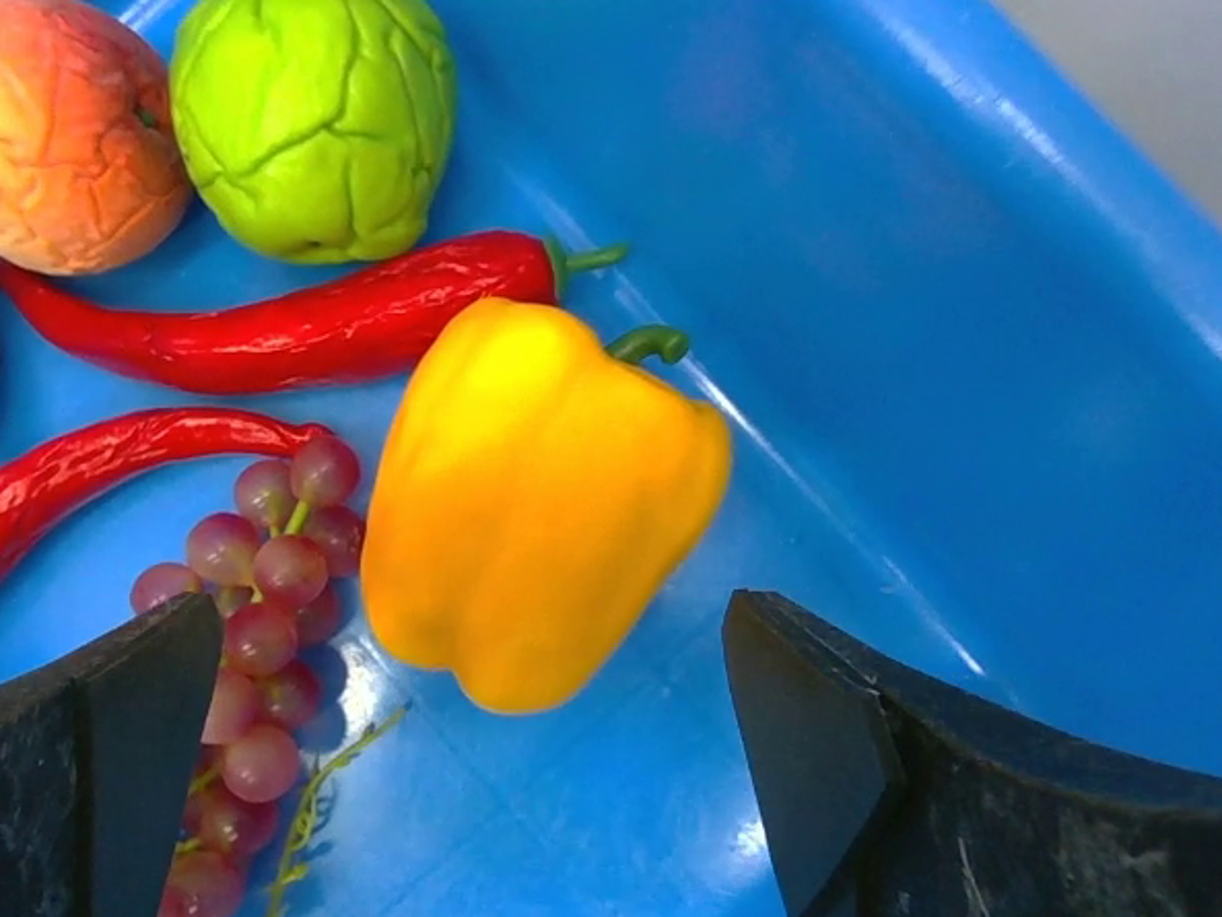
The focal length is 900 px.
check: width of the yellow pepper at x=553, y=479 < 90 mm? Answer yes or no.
yes
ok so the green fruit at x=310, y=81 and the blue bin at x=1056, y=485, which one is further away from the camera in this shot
the green fruit
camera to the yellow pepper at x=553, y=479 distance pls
approx. 176 mm
